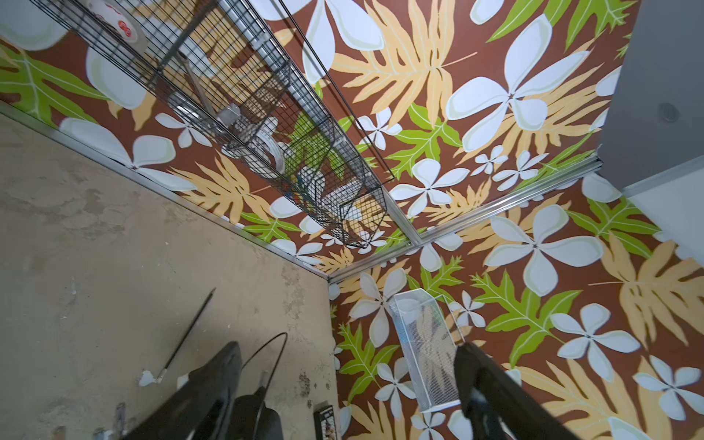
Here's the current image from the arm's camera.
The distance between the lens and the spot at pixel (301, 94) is 42 cm.
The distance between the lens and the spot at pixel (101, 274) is 40 cm.
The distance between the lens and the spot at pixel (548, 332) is 62 cm.
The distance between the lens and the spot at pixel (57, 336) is 34 cm.
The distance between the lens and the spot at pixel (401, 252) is 93 cm.
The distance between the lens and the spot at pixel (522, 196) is 79 cm.
